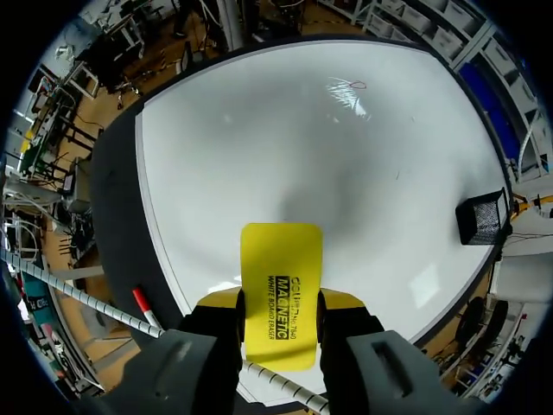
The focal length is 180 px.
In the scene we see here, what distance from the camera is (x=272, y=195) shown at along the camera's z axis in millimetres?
211

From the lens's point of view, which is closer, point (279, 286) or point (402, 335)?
point (279, 286)

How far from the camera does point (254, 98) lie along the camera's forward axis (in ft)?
0.75

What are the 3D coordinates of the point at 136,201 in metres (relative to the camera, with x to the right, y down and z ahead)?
(-0.217, -0.015, 0.211)

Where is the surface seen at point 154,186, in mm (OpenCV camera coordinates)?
(-181, -36, 213)

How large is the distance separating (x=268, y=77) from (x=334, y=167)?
0.18 meters

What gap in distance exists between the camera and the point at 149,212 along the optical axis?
0.684 feet

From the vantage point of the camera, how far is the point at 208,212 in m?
0.21

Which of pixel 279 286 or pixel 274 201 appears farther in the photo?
pixel 274 201

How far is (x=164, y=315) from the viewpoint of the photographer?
0.20m

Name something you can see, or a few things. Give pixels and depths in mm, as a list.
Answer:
- board (284,148): 218 mm
- eraser (281,290): 94 mm

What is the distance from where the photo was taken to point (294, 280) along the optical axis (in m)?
0.10

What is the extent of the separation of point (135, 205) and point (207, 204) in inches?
5.16

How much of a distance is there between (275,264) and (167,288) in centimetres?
20.0

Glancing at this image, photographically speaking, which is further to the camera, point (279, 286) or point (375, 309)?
point (375, 309)

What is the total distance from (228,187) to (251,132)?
7.8 centimetres

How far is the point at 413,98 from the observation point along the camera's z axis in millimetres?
234

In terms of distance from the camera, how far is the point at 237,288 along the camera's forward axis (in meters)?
0.10
